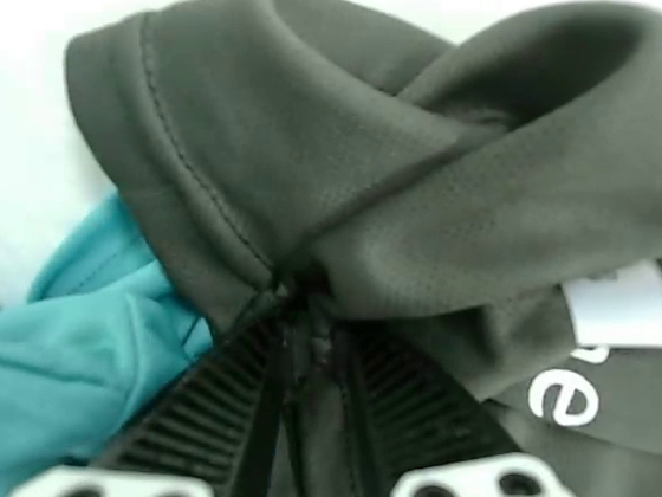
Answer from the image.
Along the camera's viewing axis, the point at x=244, y=227 is 12.6 cm out.
The point at x=160, y=452 appears at a camera distance of 8.4 cm.
The point at x=383, y=465 and the point at x=521, y=279 are 4.8 cm apart.
